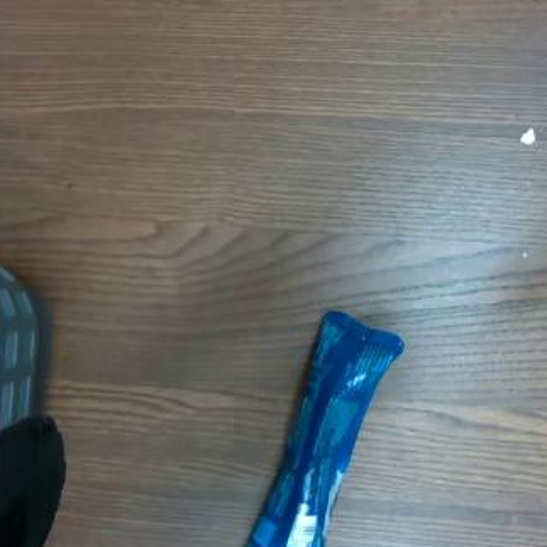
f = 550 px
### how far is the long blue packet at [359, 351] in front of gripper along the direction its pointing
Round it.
0.24 metres

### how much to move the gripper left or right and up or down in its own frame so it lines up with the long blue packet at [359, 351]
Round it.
Right by 0.01 metres; down by 0.15 metres

